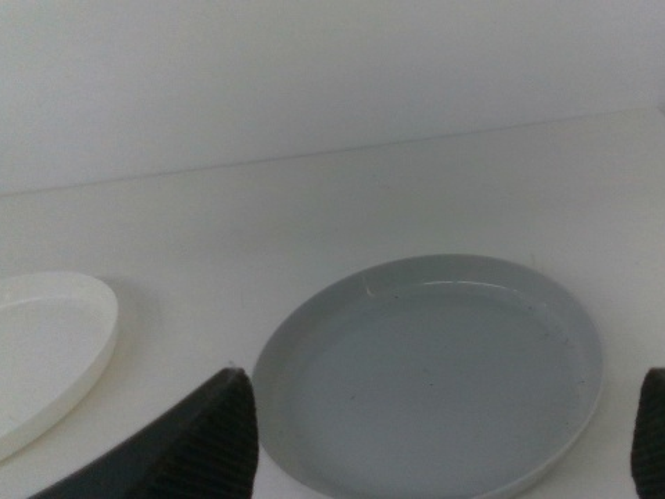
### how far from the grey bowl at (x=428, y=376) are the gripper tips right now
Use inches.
approx 8.8 in

